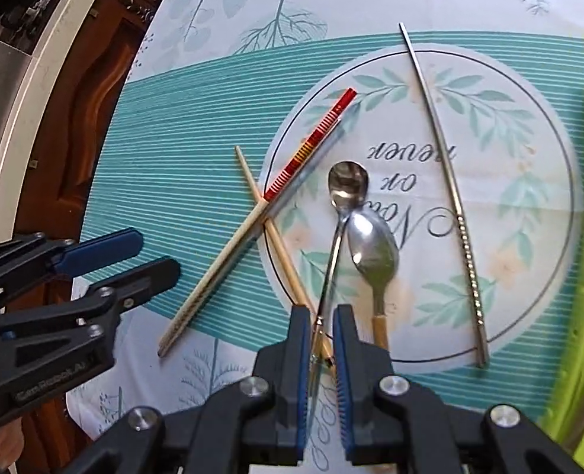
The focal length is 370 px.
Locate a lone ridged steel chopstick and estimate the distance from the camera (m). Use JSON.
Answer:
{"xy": [448, 171], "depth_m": 0.186}

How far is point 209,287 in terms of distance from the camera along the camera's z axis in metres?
0.254

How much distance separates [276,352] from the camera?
99mm

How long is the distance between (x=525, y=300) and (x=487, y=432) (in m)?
0.125

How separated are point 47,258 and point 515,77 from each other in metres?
0.299

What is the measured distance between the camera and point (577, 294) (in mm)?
140

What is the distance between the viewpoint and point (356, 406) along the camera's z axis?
0.247 ft

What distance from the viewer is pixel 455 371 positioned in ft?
0.561

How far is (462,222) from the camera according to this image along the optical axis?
0.585 ft

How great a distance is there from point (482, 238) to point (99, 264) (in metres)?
0.220

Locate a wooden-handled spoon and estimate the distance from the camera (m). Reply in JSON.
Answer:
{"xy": [374, 255], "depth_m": 0.195}

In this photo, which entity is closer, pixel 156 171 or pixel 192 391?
pixel 192 391

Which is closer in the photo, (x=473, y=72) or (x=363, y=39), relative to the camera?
(x=473, y=72)

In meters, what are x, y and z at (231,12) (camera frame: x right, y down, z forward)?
(-0.064, -0.222, 0.308)

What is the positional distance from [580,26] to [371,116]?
16.6cm

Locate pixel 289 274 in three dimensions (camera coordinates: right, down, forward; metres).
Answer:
(-0.001, 0.023, 0.224)

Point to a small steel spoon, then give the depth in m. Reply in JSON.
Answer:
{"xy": [347, 184], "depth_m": 0.208}

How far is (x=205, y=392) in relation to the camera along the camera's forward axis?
0.249 m

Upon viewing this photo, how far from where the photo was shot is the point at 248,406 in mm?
75
